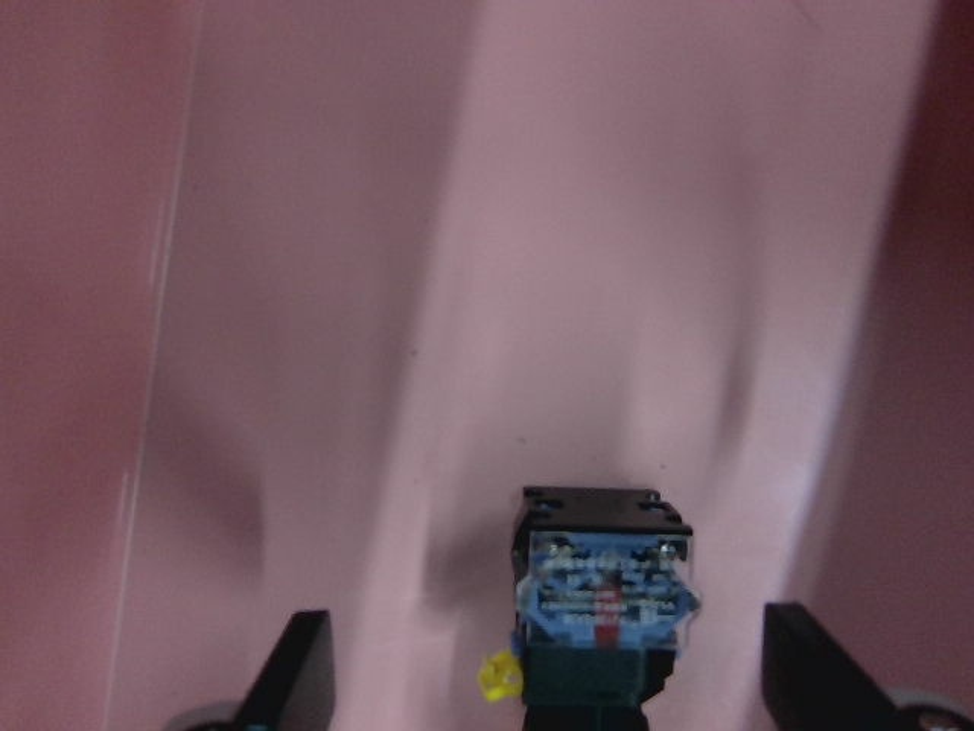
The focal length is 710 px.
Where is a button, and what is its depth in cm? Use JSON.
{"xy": [607, 611], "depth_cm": 14.1}
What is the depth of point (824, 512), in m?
0.170
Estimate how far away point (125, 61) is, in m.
0.134
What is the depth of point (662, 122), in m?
0.156
